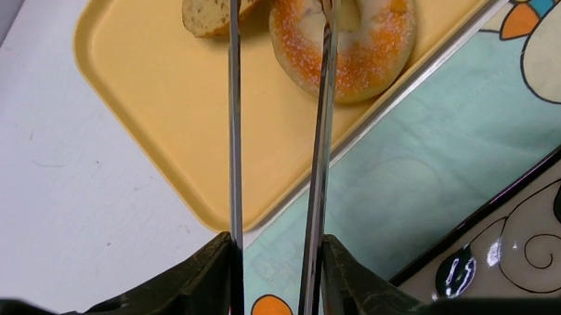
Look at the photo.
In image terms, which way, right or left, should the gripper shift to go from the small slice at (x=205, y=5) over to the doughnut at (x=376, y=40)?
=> right
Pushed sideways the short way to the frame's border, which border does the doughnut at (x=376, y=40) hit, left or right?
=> right
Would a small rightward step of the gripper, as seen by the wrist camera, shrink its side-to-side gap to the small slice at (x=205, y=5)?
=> no
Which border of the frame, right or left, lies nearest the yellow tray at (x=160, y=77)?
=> left
